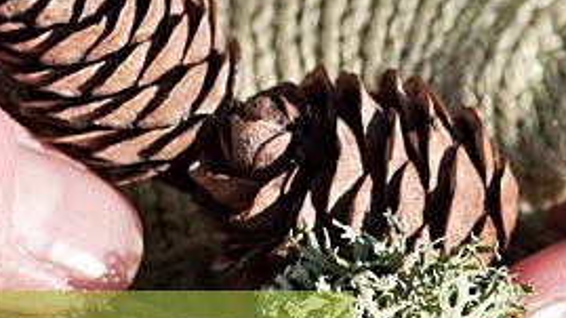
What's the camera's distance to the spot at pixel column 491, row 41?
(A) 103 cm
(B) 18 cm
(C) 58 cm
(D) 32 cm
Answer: (D) 32 cm
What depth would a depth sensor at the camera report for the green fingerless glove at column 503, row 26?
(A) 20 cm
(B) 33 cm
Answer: (B) 33 cm
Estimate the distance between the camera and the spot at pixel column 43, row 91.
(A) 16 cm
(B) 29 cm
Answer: (B) 29 cm
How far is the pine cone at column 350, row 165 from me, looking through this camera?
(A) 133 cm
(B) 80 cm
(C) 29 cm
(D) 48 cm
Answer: (C) 29 cm
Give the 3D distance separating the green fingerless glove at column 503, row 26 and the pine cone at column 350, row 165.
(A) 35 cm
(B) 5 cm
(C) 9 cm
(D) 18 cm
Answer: (B) 5 cm
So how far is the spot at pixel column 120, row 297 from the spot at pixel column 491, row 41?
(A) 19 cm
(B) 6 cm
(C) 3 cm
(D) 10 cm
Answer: (B) 6 cm
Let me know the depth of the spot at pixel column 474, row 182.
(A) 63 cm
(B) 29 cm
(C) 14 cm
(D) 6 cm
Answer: (B) 29 cm
